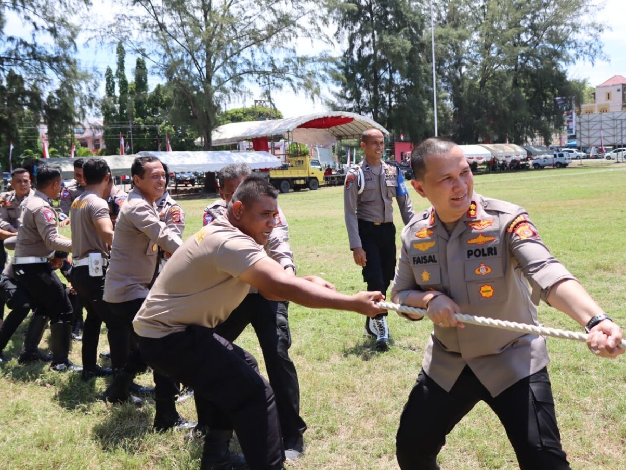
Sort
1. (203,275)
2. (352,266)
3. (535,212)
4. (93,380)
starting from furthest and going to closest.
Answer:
1. (535,212)
2. (352,266)
3. (93,380)
4. (203,275)

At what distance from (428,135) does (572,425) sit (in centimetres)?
4785

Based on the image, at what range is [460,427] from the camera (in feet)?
13.7

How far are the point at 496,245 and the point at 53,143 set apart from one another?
108ft

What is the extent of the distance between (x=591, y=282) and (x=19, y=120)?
2961 cm

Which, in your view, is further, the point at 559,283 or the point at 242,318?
the point at 242,318

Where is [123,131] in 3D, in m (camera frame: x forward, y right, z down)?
(68.48, -22.54, -12.24)

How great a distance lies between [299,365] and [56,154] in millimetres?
59937

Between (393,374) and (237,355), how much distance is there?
237 cm

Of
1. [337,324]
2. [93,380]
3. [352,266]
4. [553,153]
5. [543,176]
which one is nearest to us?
[93,380]

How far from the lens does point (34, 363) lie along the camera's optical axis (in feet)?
19.9

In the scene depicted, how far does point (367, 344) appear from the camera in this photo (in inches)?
241

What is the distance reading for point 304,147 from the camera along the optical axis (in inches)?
1597

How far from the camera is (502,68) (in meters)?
55.0

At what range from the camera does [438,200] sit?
2628 millimetres

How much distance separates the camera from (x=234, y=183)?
453cm

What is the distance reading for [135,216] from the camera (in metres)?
4.34

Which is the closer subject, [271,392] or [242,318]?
[271,392]

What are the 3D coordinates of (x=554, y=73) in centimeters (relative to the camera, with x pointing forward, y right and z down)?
(5390, 2181, -1463)

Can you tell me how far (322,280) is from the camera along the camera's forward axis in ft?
9.60

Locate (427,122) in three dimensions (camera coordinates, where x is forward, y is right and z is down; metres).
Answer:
(51.01, 9.88, -9.76)

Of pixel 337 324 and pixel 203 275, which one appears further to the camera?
pixel 337 324

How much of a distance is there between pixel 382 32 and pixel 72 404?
49.8m
